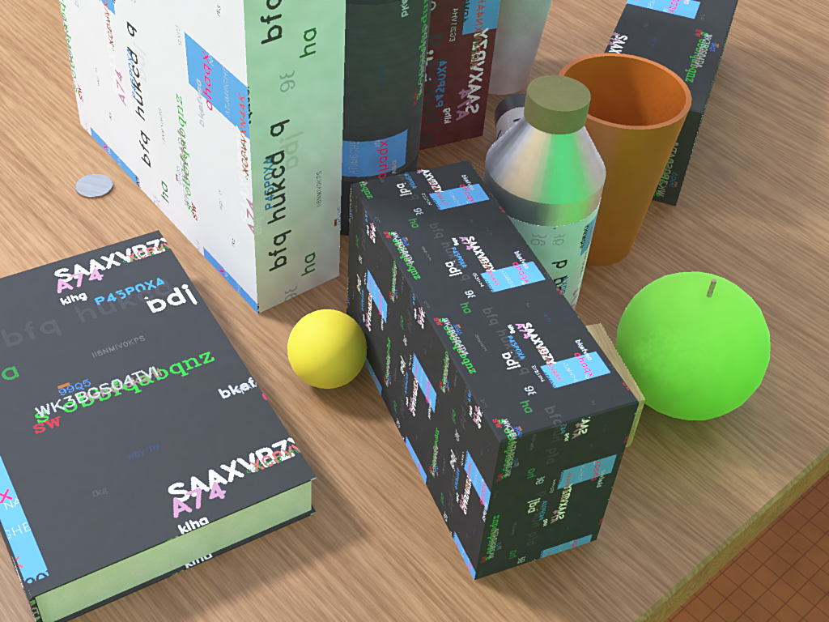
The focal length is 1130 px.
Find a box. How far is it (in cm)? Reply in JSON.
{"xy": [484, 368], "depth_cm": 45.9}
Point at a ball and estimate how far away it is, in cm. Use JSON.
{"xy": [327, 349], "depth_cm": 54.8}
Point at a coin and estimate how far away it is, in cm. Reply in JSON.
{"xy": [94, 186], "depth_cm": 67.4}
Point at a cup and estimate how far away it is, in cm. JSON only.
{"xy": [628, 146], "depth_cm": 58.4}
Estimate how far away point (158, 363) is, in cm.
54.4
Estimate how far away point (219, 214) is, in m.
0.595
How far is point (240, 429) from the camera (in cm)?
51.8
